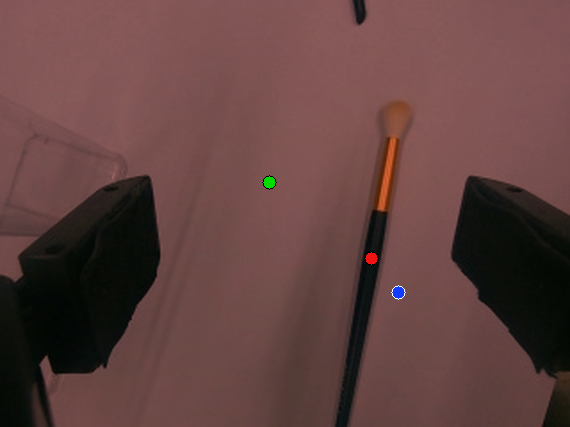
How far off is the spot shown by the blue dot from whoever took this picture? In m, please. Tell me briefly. The spot shown by the blue dot sits about 0.183 meters away.
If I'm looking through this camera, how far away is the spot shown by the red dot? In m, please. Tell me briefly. 0.183 meters or so.
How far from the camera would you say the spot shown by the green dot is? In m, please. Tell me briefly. That's 0.192 meters.
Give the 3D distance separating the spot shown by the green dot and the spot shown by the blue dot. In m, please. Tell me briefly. Roughly 0.081 meters in a straight line.
